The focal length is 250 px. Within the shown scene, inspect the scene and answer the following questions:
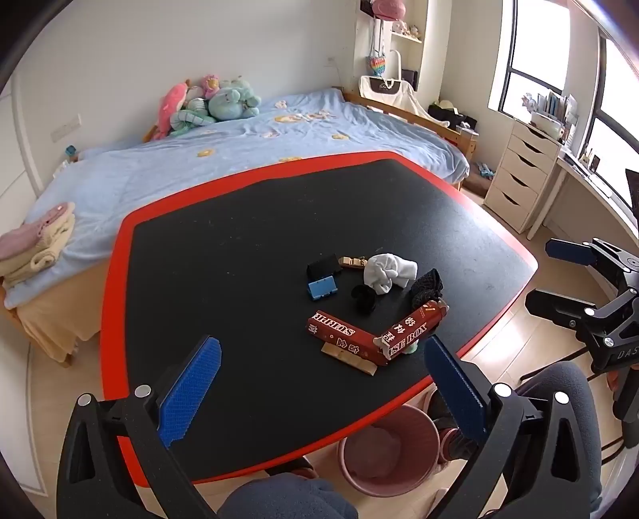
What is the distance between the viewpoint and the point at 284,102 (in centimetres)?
128.0

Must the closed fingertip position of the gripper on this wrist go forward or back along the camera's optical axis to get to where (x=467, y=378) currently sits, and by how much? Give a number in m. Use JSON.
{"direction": "back", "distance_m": 0.056}

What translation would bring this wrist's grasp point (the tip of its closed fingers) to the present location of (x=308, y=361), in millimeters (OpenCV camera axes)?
(-14, 57, 106)

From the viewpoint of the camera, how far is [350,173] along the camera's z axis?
50.6 centimetres

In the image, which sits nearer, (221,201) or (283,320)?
(283,320)

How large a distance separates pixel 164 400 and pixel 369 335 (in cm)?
20.6

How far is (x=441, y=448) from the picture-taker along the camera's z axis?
0.420 m

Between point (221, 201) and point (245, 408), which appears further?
point (221, 201)

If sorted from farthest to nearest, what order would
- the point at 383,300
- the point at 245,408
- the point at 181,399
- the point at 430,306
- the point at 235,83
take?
the point at 235,83, the point at 383,300, the point at 430,306, the point at 245,408, the point at 181,399

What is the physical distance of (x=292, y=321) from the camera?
0.266 meters

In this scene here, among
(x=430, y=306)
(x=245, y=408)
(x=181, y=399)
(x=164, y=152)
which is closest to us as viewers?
(x=181, y=399)

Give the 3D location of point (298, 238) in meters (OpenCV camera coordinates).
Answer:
(-0.035, -0.046, 0.357)

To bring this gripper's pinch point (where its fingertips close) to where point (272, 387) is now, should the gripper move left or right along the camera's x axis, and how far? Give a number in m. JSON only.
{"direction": "left", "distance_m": 0.048}

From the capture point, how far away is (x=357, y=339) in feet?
0.778

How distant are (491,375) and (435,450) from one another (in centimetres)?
46.6

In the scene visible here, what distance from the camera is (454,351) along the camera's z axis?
0.243 m

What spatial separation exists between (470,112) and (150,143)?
240.7 centimetres

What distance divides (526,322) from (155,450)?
122.5 centimetres

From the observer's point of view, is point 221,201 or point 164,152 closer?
point 221,201

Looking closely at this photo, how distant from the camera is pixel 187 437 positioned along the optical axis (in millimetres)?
169

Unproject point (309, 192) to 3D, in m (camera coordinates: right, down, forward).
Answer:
(-0.024, -0.147, 0.447)

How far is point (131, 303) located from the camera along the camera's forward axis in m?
0.262

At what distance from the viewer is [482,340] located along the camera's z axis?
745 mm

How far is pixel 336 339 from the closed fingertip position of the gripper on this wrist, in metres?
0.119

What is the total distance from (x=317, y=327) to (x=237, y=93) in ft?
4.095

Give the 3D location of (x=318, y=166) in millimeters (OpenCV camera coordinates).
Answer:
(-10, -236, 526)
